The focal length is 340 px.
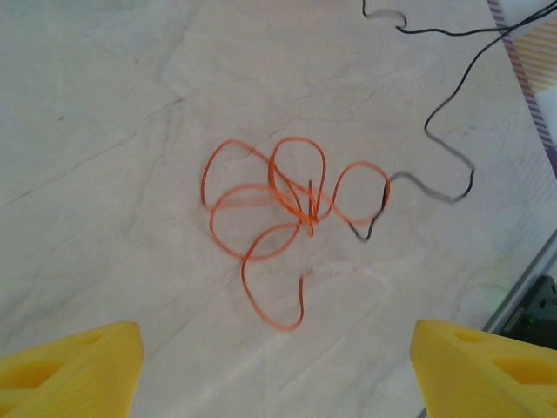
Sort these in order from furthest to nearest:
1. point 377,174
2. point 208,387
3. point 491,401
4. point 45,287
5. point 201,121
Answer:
point 377,174, point 201,121, point 208,387, point 45,287, point 491,401

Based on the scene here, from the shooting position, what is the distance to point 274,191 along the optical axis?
9.06 inches

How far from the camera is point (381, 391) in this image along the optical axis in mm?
247

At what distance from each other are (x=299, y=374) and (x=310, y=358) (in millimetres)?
12

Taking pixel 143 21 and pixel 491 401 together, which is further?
pixel 143 21

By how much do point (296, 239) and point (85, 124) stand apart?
14.2 centimetres

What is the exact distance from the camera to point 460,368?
7.1 centimetres

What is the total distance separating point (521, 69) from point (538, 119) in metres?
0.082

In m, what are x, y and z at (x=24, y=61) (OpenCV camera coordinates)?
(-0.123, -0.074, 0.167)

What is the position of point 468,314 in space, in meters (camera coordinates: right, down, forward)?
(0.182, 0.098, 0.317)

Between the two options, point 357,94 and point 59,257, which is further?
point 357,94

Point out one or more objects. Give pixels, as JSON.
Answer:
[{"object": "orange cable", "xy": [306, 209]}]

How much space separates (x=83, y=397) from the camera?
0.219 ft

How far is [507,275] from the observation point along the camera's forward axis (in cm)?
36.5

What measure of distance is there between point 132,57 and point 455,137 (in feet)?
1.045

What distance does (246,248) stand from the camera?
0.212 m

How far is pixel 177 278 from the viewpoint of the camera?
0.616 feet

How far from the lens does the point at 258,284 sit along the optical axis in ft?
0.696
